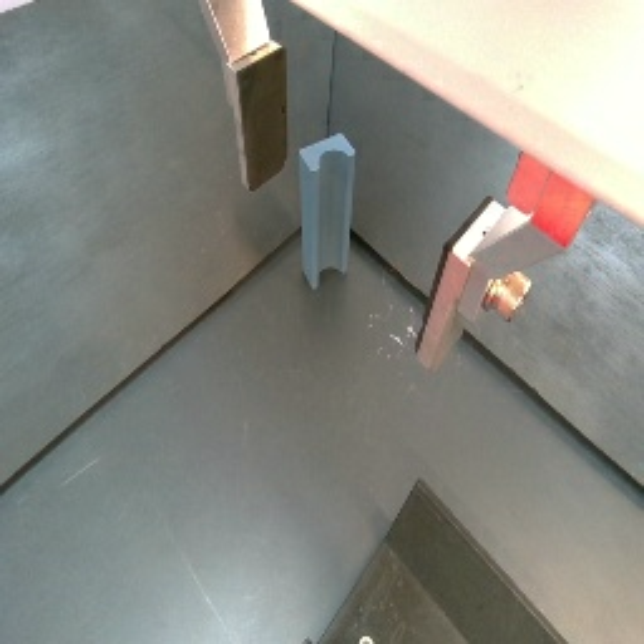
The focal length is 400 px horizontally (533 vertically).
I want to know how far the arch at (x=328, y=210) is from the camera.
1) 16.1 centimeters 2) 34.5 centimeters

2

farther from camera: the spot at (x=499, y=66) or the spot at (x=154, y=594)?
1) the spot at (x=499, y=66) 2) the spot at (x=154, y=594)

2

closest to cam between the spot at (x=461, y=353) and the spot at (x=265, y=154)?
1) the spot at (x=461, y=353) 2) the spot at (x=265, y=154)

2

